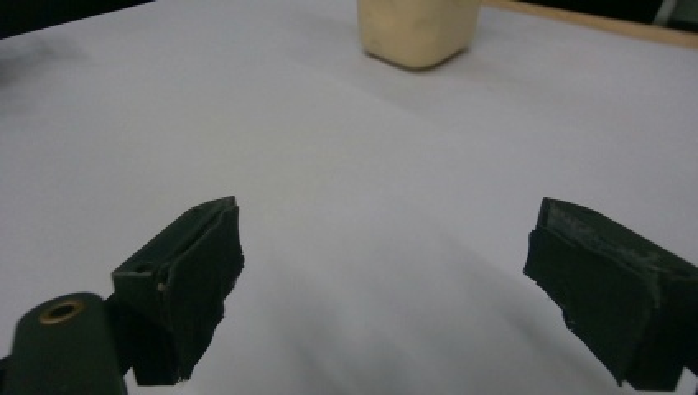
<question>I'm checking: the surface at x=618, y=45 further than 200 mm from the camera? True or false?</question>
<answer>True.</answer>
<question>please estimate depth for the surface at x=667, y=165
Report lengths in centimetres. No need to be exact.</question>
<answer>It's roughly 20 cm from the lens.</answer>
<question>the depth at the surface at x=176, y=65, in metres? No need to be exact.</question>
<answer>I'd estimate 0.34 m.</answer>
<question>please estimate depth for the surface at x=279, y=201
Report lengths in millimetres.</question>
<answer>It's roughly 203 mm from the lens.</answer>
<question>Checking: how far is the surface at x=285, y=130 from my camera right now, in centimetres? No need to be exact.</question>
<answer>About 25 cm from the camera.</answer>
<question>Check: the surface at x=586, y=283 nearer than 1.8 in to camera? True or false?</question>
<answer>False.</answer>
